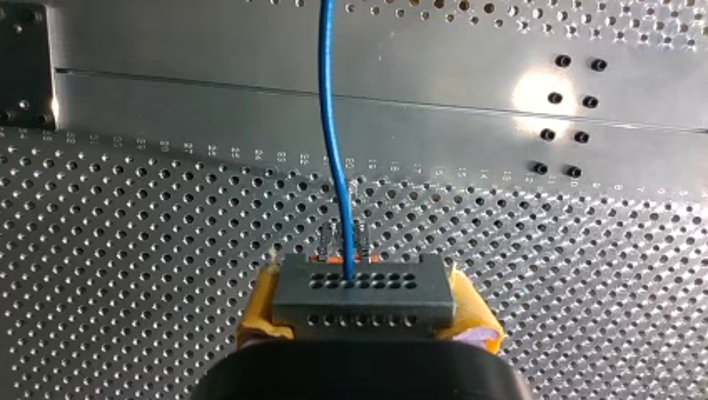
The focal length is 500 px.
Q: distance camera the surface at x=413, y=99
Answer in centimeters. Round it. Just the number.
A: 42
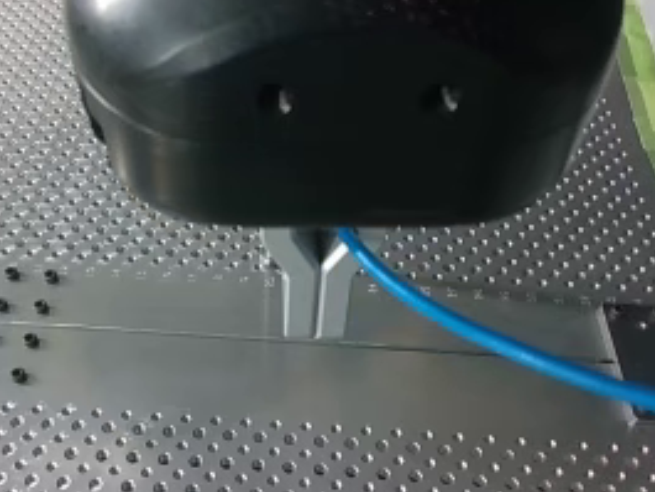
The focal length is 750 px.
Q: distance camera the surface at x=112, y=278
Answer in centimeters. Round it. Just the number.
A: 56
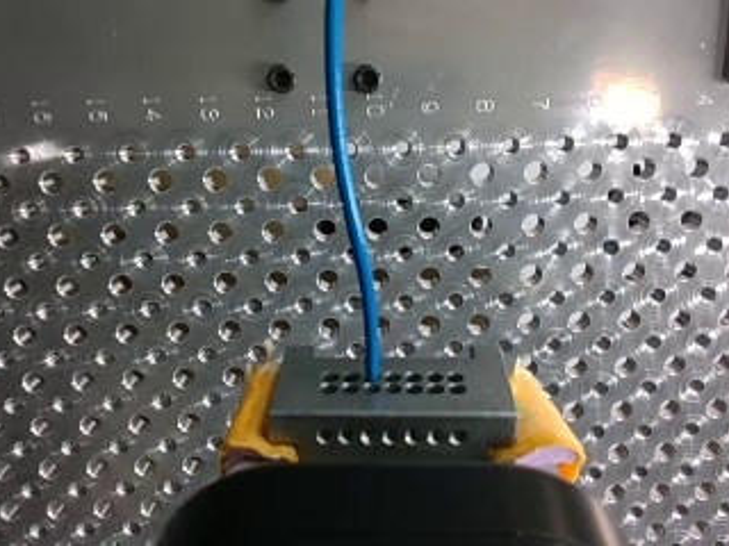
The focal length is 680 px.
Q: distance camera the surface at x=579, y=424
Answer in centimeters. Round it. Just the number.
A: 29
